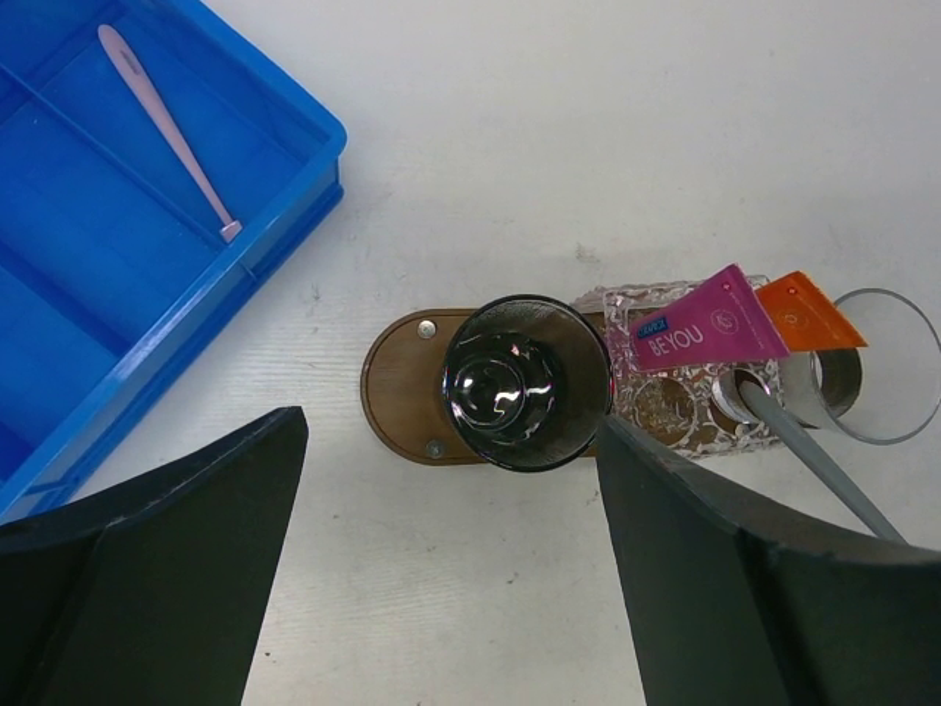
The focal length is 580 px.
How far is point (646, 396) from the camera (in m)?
0.31
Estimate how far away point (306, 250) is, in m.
0.39
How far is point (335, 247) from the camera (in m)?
0.39
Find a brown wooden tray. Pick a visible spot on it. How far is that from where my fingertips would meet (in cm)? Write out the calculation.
Where the fingertips would meet: at (447, 426), depth ≈ 14.9 cm
Brown wooden tray: at (394, 397), depth ≈ 36.3 cm
Forward = object depth − fingertip depth = 36.3 − 14.9 = 21.4 cm
Right of the fingertips ≈ -4.0 cm
Down from the fingertips ≈ 0.7 cm
Total distance = √(forward² + right² + down²) = √(21.4² + (-4.0)² + 0.7²) = 21.8 cm
